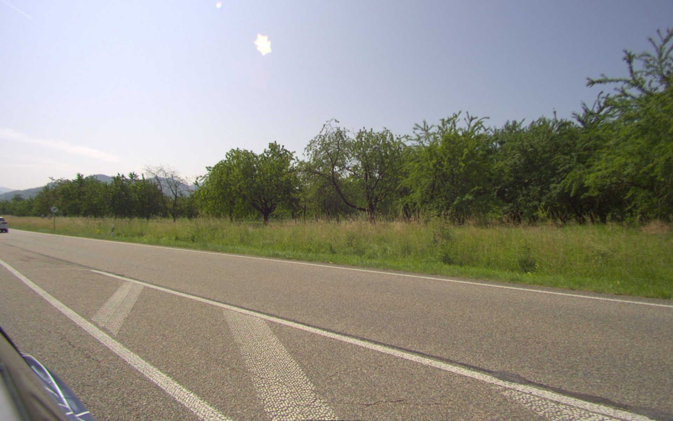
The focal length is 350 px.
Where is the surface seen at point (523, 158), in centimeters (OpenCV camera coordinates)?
(1204, -311, 2193)

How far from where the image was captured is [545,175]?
20.7 meters

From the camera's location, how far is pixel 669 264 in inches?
306

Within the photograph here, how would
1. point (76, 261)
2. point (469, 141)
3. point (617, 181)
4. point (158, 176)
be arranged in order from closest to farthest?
1. point (76, 261)
2. point (617, 181)
3. point (469, 141)
4. point (158, 176)

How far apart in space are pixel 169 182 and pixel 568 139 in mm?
57650

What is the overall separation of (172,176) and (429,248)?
61.2 meters

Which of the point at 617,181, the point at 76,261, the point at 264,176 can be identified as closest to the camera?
the point at 76,261

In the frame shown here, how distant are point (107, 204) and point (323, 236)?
57.4m

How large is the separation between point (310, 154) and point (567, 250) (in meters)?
21.1

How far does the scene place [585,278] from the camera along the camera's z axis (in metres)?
7.87

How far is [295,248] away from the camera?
1453cm

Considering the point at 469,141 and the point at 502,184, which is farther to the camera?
the point at 469,141

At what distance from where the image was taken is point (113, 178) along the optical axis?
58.2 meters

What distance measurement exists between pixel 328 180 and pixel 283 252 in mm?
18851

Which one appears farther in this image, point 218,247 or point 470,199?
point 470,199

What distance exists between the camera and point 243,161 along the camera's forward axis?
2749 centimetres

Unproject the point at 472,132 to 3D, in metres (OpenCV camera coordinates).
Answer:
(8.78, -4.63, 21.71)

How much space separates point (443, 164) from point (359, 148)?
9.59m

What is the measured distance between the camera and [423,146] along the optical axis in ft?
66.3

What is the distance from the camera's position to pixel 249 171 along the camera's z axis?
26.7m

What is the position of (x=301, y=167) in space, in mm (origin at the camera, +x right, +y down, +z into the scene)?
(-2601, -3613, 30938)

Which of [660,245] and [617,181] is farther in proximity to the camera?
[617,181]

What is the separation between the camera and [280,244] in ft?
50.6
